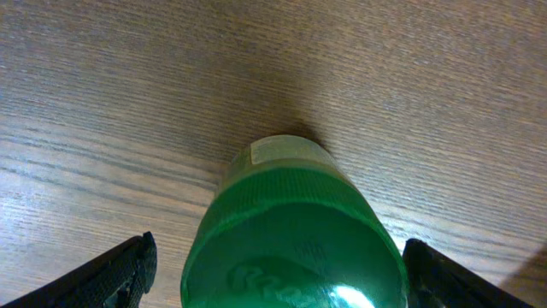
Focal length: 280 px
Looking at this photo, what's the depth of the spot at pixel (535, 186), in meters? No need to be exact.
approximately 0.16 meters
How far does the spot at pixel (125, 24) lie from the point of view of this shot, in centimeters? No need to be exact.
approximately 14 centimeters
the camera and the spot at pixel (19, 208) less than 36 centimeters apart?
yes
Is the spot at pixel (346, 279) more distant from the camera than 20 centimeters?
no
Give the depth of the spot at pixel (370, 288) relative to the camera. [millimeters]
approximately 73 millimeters
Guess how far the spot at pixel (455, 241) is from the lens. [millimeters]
approximately 168 millimeters
